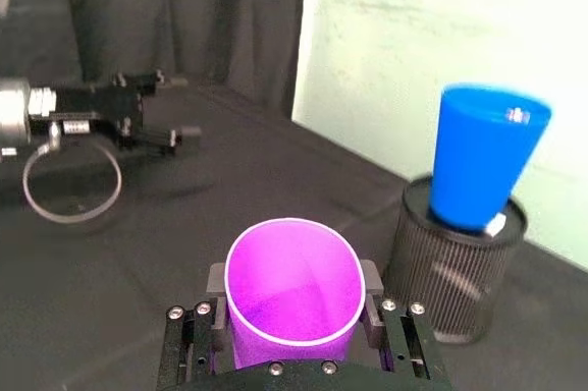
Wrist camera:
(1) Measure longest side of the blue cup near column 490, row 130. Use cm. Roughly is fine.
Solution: 10 cm
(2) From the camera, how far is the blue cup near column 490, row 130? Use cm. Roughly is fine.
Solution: 22 cm
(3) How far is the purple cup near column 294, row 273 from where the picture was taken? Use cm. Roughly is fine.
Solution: 17 cm
